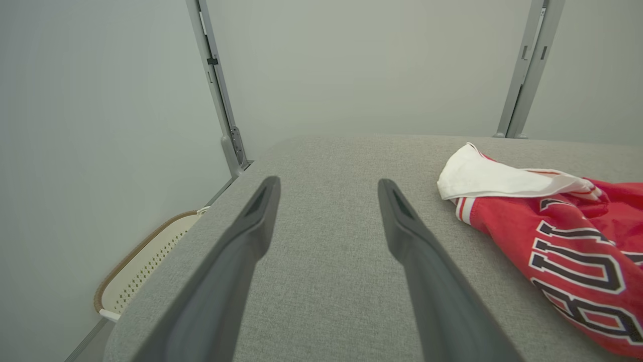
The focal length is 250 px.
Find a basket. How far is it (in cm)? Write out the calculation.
Position in the image: (121, 284)
Opposite edges: (99, 314), (180, 213)
Apparent size = √((180 − 99)² + (314 − 213)²) = 129 px
True size ≈ 27.6 cm
Depth = focal length × true size / apparent size = 250 × 27.6 / 129 = 53.5 cm
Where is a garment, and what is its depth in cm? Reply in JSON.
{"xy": [561, 220], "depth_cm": 19.7}
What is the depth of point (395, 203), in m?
0.092
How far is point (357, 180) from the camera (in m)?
0.361
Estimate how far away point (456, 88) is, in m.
0.761
